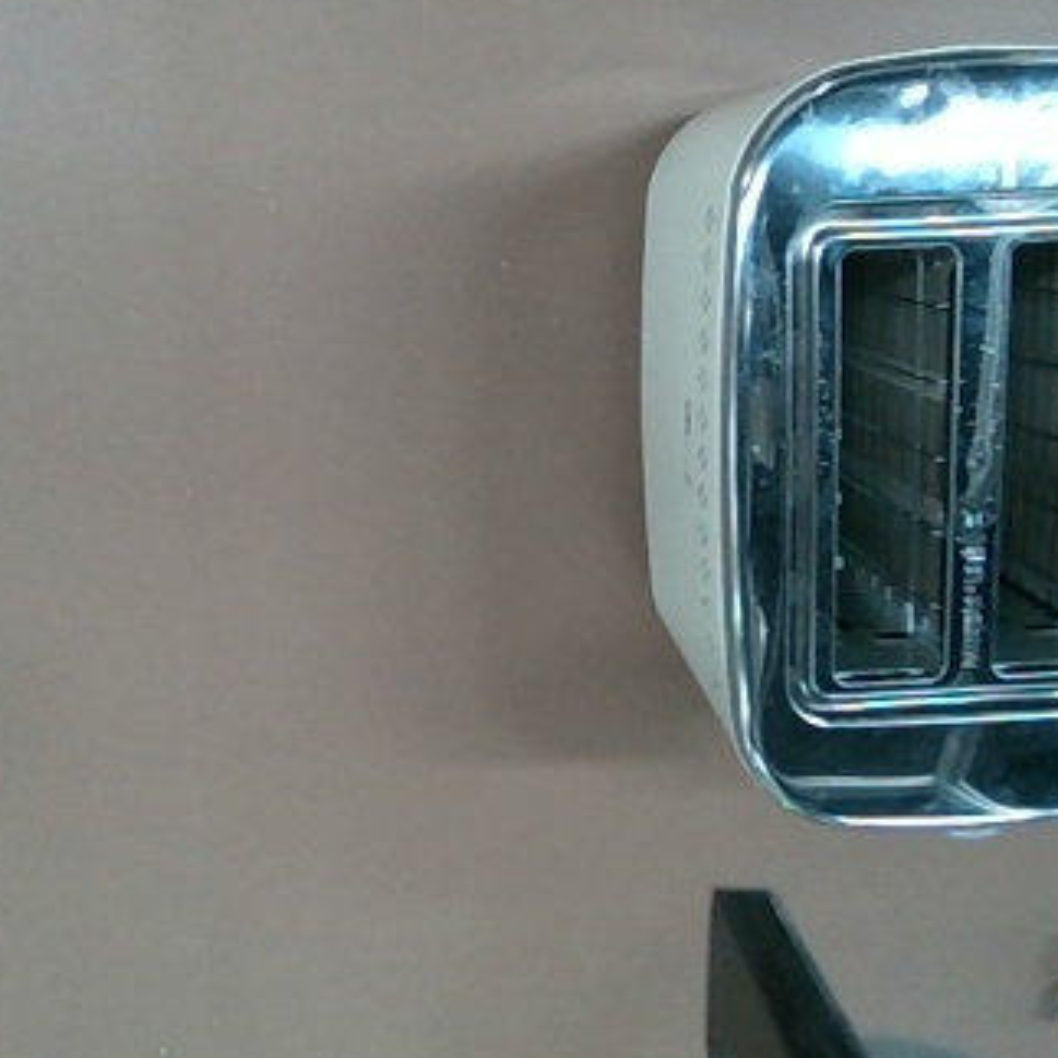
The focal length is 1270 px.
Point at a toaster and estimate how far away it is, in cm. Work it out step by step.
Location: (935, 270)
Endpoints: (931, 54), (931, 823)
Apparent size = 823 − 54 = 769 px
Physical size ≈ 24.5 cm
Depth = focal length × physical size / apparent size = 1270 × 24.5 / 769 = 40.5 cm
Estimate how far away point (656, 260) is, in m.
0.510
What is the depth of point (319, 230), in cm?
55.5
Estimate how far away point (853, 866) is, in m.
0.614
